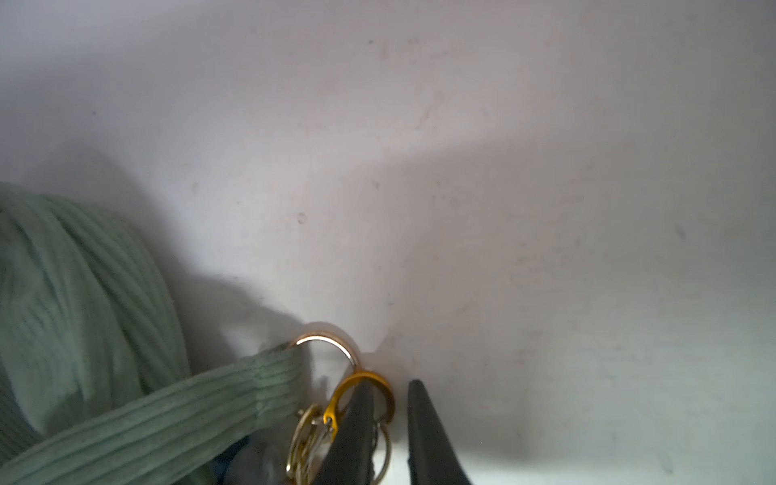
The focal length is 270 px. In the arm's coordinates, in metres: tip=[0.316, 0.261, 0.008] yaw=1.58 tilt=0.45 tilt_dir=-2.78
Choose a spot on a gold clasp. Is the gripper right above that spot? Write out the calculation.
Gold clasp: pixel (389, 395)
Going straight down, the gripper lands at: (390, 395)
Offset right in the image: about 0.000 m
Offset up in the image: about 0.003 m
Image right, in the arm's axes = (cos(yaw), sin(yaw)) = (cos(1.58), sin(1.58)) = (-0.009, 1.000)
Image up, in the arm's axes = (-sin(yaw), cos(yaw)) = (-1.000, -0.009)
Move = offset right * image right + offset up * image up = 0.000 * (-0.009, 1.000) + 0.003 * (-1.000, -0.009) = (-0.003, 0.000) m
Target = tip + move = (0.316, 0.261) + (-0.003, 0.000) = (0.313, 0.261) m
Length of the move = sqrt((-0.003)^2 + 0.000^2) = 0.003 m
Lined up (within 0.02 m)? 0.003 < 0.02, so yes
